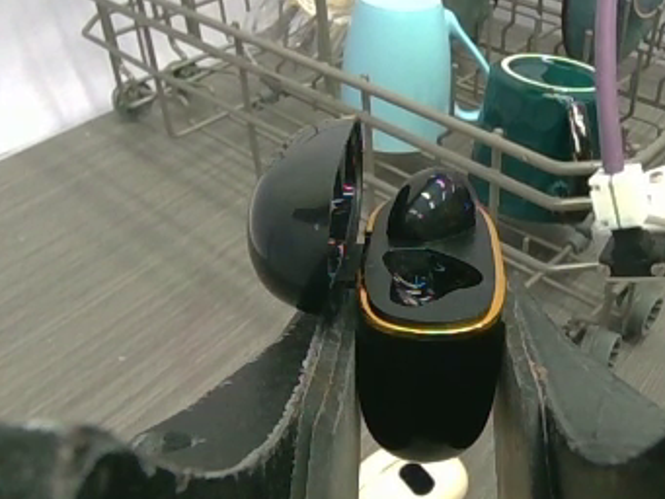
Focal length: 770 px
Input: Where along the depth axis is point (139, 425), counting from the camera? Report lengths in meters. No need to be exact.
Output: 0.43 m
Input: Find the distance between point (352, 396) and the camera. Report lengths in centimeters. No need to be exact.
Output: 11 cm
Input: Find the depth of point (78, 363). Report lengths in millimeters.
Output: 465 mm
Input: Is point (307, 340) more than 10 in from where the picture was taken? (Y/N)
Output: N
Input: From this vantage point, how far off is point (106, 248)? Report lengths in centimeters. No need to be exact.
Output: 55 cm
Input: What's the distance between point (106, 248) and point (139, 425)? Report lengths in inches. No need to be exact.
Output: 6 in
